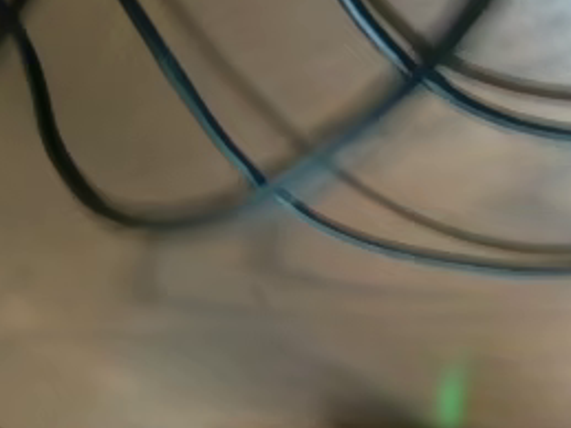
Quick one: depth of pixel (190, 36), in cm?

It's about 20.4 cm away.

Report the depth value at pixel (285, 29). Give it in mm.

Roughly 190 mm.

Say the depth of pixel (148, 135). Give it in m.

Its depth is about 0.251 m.

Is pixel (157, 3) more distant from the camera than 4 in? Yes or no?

yes

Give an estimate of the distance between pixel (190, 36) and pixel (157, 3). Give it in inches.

~0.5 in

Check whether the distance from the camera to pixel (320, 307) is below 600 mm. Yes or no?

yes

